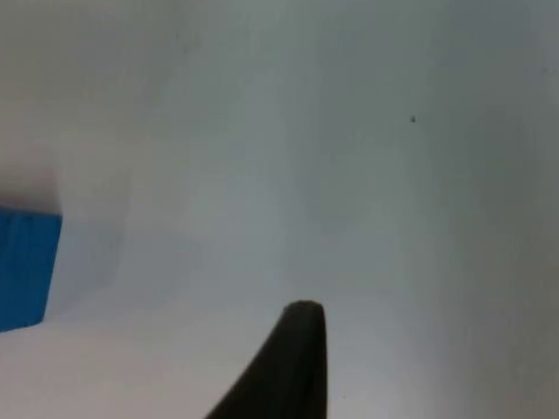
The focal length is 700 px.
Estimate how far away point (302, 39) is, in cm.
34.1
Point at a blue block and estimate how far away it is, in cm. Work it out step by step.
Position in the image: (21, 239)
Edges: (24, 212), (24, 326)
Span in pixels = 326 − 212 = 114 px
Real span ≈ 5.1 cm
Depth = focal length × real span / span in pixels = 700 × 5.1 / 114 = 31.3 cm
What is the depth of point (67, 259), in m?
0.329
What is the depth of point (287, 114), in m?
0.335
